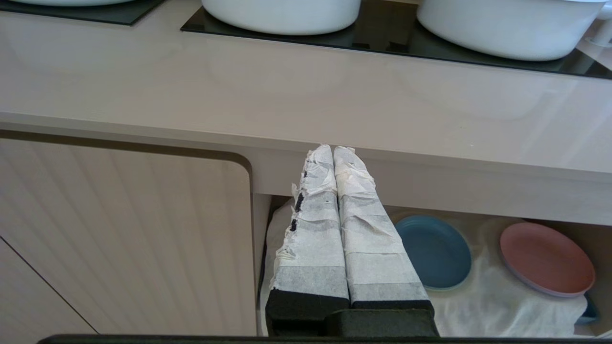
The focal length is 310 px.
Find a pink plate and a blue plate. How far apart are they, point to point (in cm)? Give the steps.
Pink plate: at (547, 258), depth ≈ 76.8 cm
Blue plate: at (432, 251), depth ≈ 77.2 cm
Gap in the image plane ≈ 28.6 cm
Depth gap = 77.2 - 76.8 = 0.4 cm
Straight-line distance = sqrt(gap in the image plane^2 + depth gap^2) = sqrt(28.6^2 + 0.4^2) = 28.6 cm
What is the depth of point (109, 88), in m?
0.384
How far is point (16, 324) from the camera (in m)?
0.729
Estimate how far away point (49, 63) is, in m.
0.414
